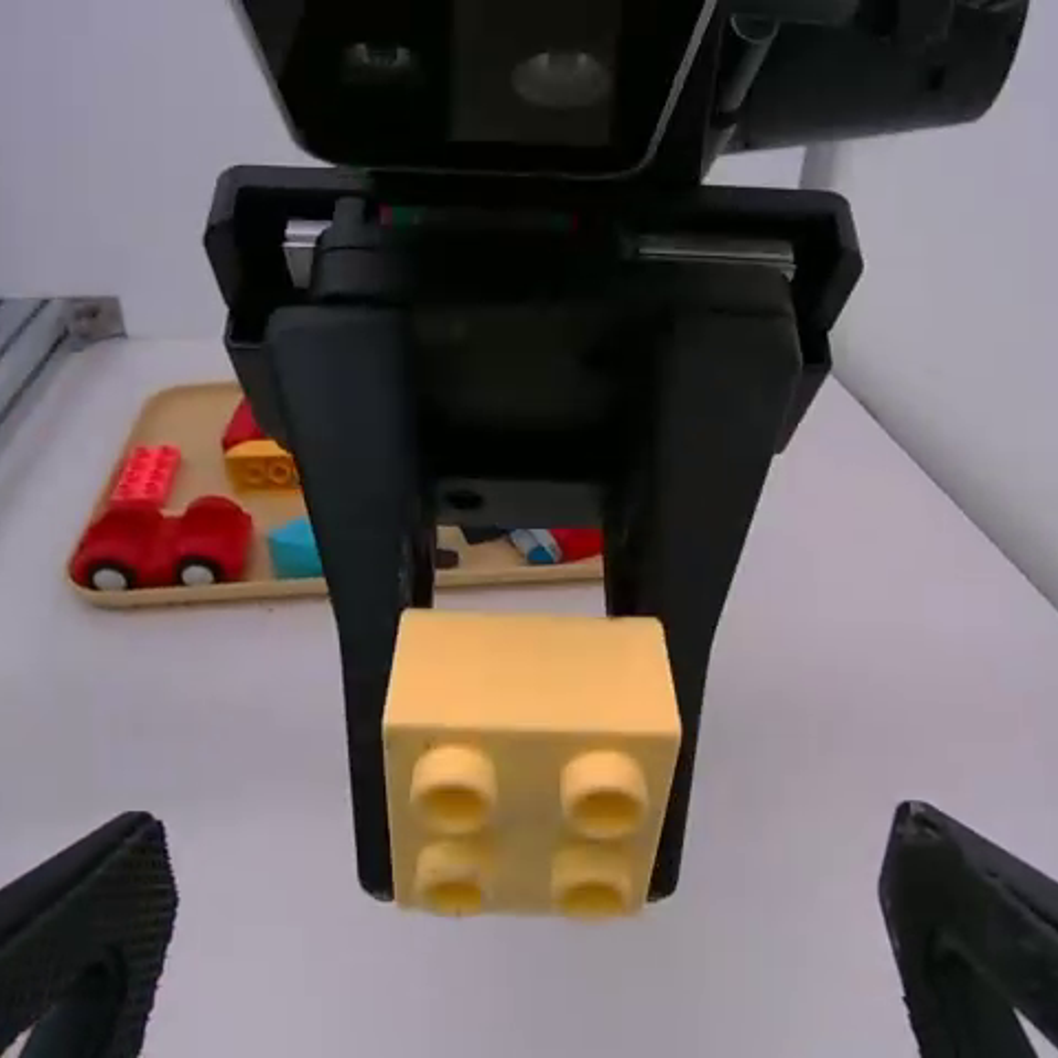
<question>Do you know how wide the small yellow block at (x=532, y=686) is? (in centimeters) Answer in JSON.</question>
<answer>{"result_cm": 3.1}</answer>
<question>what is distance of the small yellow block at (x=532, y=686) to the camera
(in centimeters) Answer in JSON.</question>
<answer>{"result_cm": 9.7}</answer>
